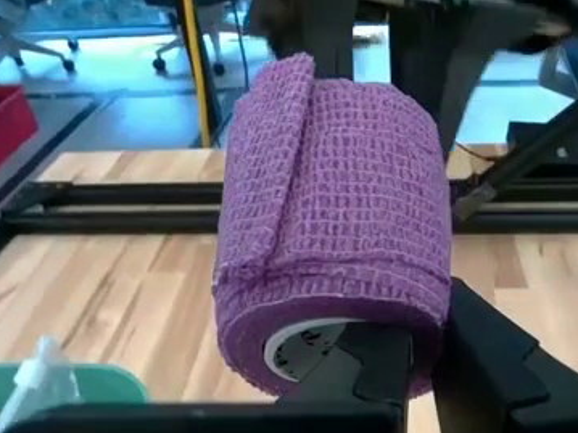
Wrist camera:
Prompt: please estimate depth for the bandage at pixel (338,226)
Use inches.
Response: 3.4 inches.

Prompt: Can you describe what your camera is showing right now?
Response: A roll of purple, textured wrap is held up close by my black gripper, with a light wooden surface, black bars and part of a green container behind it.

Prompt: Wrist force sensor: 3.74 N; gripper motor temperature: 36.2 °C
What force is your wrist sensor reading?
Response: My wrist force sensor reads 3.74 N.

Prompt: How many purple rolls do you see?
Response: Just one.

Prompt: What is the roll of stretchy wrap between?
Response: It is between the black fingers of my gripper.

